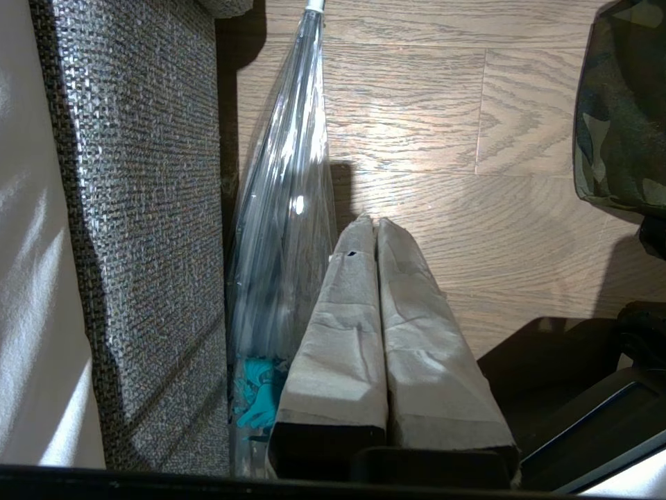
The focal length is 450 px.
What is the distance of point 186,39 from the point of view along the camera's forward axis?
1.005 feet

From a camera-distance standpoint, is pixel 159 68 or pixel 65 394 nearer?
pixel 65 394

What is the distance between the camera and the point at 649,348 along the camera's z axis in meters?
0.474

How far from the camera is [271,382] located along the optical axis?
1.548 ft

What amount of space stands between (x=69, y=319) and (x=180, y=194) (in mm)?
128

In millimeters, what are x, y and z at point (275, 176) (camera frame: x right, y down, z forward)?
(-63, -78, 480)

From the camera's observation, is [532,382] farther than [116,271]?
Yes

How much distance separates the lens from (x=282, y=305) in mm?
475

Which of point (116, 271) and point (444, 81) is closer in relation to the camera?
point (116, 271)

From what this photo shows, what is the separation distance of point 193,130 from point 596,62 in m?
0.396

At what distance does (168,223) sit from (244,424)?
291 mm

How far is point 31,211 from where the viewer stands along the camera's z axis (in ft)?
0.557

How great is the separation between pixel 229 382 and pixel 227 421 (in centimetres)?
4.3

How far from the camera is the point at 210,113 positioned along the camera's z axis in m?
0.368

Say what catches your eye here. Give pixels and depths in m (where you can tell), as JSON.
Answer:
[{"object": "grey sofa", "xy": [135, 209], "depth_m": 0.239}, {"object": "clear plastic bag", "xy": [288, 209]}]

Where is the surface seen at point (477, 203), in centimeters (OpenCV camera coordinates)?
(16.4, -5.3, 51.6)

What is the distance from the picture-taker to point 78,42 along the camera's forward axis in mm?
196

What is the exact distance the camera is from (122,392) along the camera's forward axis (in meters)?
0.234
